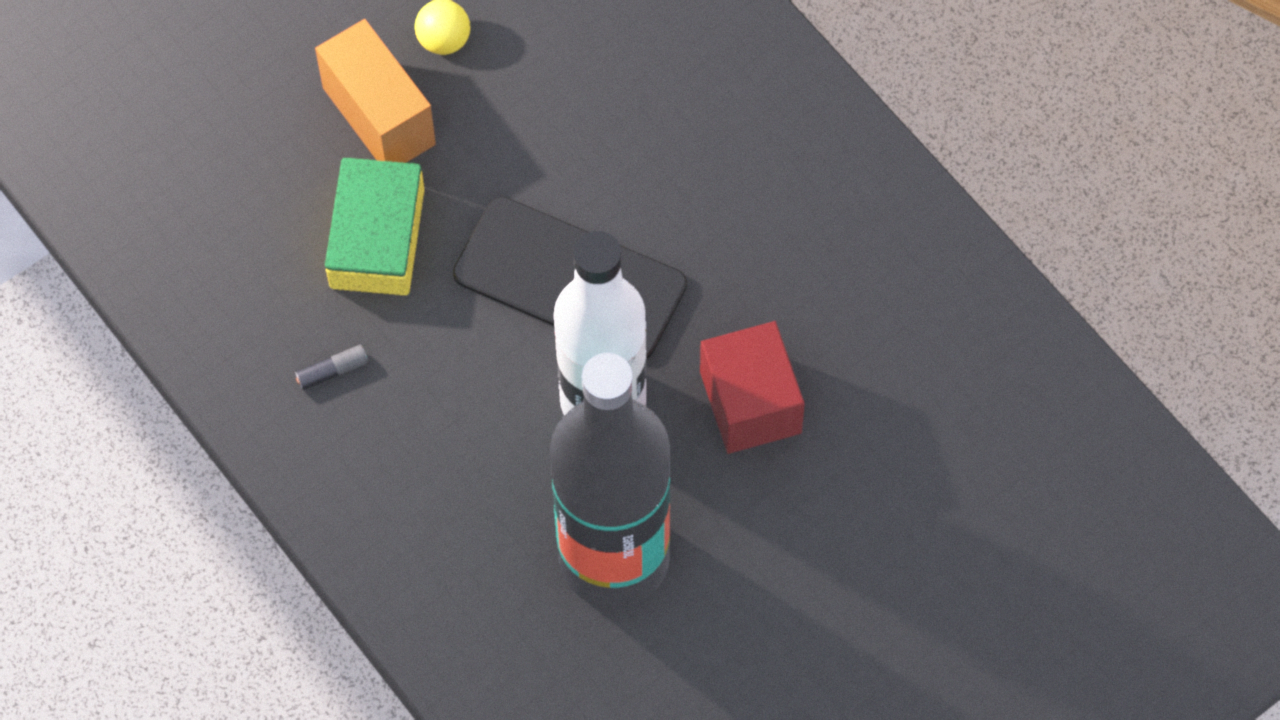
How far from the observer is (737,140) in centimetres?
235.5

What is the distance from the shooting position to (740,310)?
2.299 metres

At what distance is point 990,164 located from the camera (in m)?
3.176

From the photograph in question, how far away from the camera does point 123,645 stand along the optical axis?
2.976m

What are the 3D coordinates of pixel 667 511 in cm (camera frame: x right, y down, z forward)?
(1.8, 9.9, 211.8)

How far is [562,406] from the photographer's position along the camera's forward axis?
2.259 meters

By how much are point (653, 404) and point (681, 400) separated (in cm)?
2.0

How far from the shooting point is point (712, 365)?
2.222 metres

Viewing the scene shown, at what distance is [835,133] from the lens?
7.733 ft

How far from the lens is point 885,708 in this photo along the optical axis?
85.64 inches

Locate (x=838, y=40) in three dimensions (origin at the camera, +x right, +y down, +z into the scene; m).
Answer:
(0.198, -0.319, 3.235)

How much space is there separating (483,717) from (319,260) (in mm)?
364

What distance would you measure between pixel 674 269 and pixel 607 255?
24.8 centimetres

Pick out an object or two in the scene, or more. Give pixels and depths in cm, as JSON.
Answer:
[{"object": "phone", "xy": [540, 265], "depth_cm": 230.5}, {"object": "ball", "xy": [442, 27], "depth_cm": 235.3}]

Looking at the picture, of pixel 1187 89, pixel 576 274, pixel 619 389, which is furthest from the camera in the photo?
pixel 1187 89

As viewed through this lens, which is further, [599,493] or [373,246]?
[373,246]

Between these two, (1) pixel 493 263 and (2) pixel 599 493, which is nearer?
(2) pixel 599 493

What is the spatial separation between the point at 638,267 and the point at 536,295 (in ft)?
0.247
